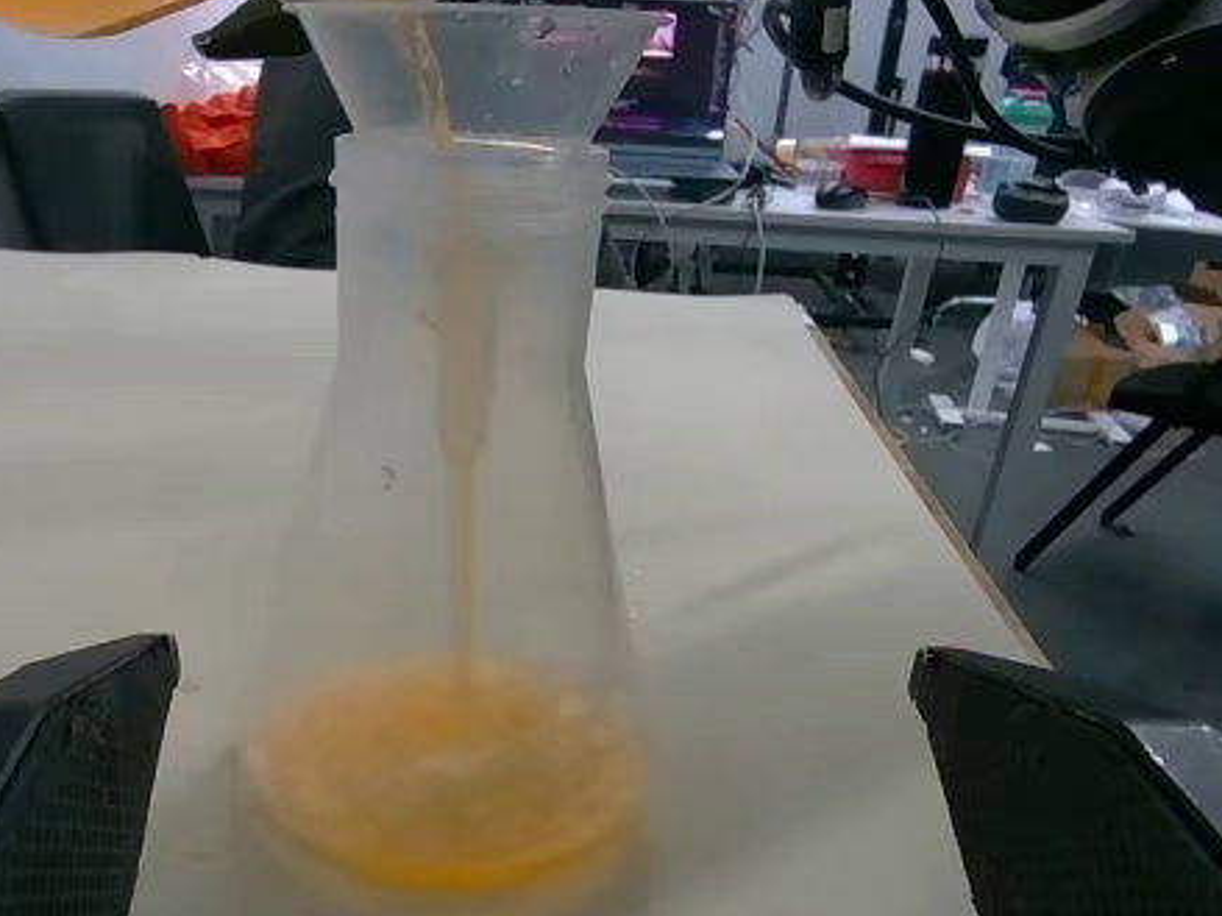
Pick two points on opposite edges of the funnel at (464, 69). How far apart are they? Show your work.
Physical size ≈ 4.3 cm
Edge pixels: (324, 63), (624, 76)
Size in pixels = sqrt((624 - 324)^2 + (76 - 63)^2) = 300 px
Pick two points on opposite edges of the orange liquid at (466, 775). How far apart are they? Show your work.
Physical size ≈ 8.4 cm
Edge pixels: (254, 775), (641, 775)
Size in pixels = 641 - 254 = 387 px
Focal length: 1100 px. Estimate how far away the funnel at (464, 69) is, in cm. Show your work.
Depth = focal length * physical size / size in pixels = 1100 * 4.3 / 300 = 15.8 cm
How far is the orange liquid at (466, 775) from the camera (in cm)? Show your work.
Depth = focal length * physical size / size in pixels = 1100 * 8.4 / 387 = 23.9 cm
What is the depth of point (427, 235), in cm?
16.2
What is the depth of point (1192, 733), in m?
0.072
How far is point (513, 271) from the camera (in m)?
0.165
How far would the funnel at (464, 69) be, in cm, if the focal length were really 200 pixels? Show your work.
Depth = focal length * physical size / size in pixels = 200 * 4.3 / 300 = 2.9 cm
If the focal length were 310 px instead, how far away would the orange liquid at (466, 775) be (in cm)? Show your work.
Depth = focal length * physical size / size in pixels = 310 * 8.4 / 387 = 6.7 cm
